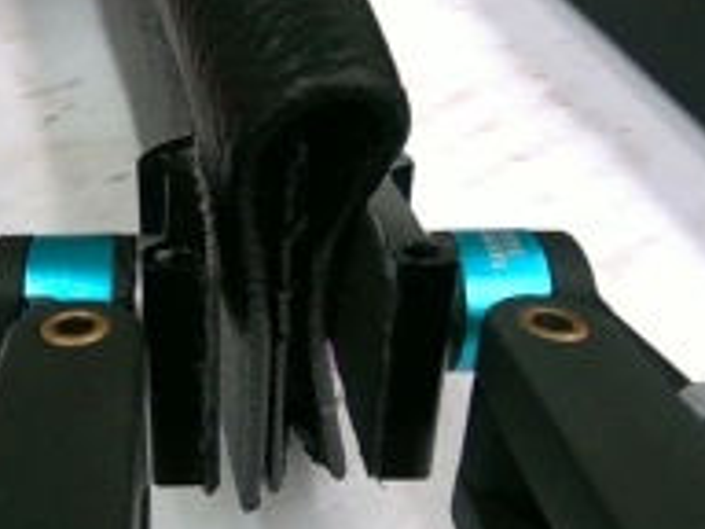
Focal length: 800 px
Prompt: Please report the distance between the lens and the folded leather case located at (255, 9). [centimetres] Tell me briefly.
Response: Roughly 8.6 centimetres from the viewpoint.

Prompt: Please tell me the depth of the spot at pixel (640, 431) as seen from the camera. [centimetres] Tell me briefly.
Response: 6.7 centimetres from the camera.

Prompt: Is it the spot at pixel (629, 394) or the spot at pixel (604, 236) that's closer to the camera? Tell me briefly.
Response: The spot at pixel (629, 394).

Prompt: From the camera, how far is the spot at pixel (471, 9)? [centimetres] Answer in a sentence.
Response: It's about 22.6 centimetres away.

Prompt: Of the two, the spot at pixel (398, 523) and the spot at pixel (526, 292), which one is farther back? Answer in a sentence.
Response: The spot at pixel (398, 523) is the more distant one.

